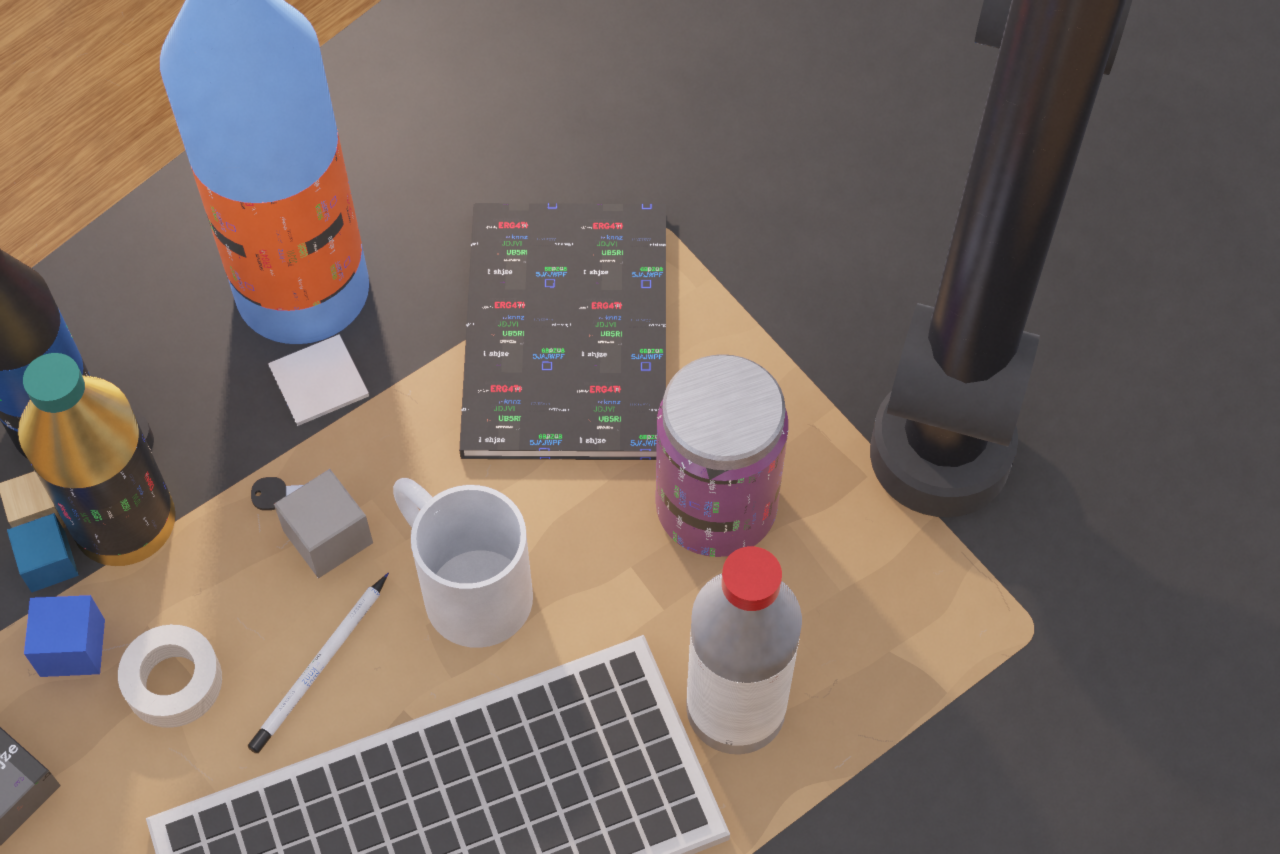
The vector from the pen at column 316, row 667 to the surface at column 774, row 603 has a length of 302mm.
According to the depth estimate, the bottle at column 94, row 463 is 1088mm from the camera.
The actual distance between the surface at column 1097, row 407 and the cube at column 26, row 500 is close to 665mm.
